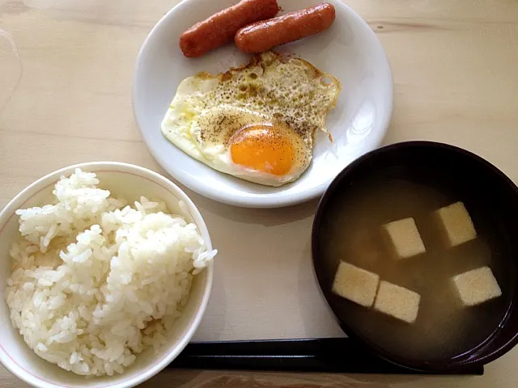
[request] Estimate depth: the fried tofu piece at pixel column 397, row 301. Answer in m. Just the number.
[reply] 0.428
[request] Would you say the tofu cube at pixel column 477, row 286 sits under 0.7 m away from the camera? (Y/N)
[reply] Y.
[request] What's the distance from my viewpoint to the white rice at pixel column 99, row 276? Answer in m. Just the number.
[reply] 0.407
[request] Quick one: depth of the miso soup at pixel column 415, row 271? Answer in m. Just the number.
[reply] 0.444
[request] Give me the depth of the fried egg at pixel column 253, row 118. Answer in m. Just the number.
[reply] 0.506
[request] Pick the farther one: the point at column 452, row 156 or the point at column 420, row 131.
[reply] point at column 420, row 131
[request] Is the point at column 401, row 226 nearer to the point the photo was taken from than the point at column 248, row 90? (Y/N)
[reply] Y.
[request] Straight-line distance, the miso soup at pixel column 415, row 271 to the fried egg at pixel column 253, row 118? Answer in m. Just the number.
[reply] 0.144
